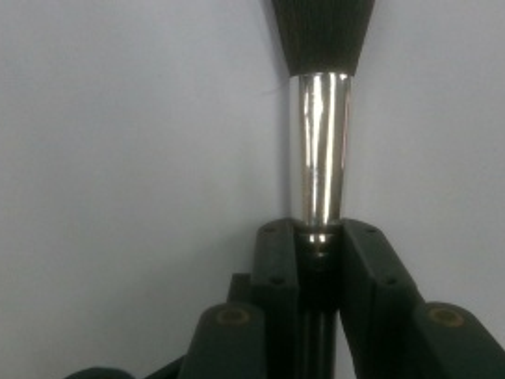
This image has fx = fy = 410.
Input: For the brush located at x=323, y=25 to reach the location of the silver ferrule located at x=320, y=88, what distances along the camera's left/right, up/down and forward/back are needed? No need to be exact.
Output: 1 mm left / 13 mm down / 0 mm forward
Input: Is the silver ferrule narrow enough to fit in a gripper that opens to 22 mm?
[a] No
[b] Yes
Output: b
